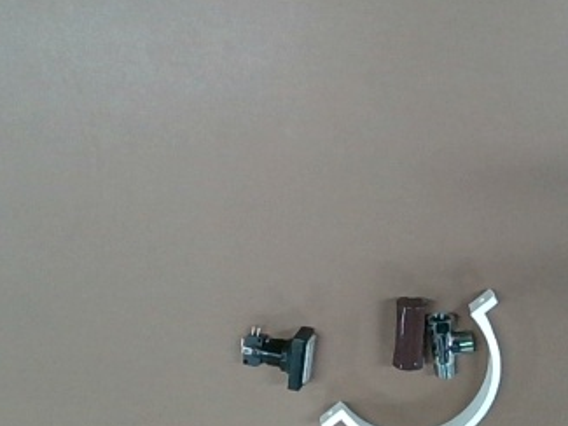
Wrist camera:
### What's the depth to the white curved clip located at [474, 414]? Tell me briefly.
60.3 cm or so.

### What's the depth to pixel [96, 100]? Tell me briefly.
61.0 cm or so.

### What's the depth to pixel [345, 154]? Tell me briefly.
59.5 cm or so.

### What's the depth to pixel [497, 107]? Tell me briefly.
57.2 cm or so.

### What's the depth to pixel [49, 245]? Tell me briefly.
63.9 cm or so.

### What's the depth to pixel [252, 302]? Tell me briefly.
62.9 cm or so.

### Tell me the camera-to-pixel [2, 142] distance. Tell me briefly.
About 62.6 cm from the camera.

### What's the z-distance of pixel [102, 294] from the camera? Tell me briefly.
That's 64.3 cm.

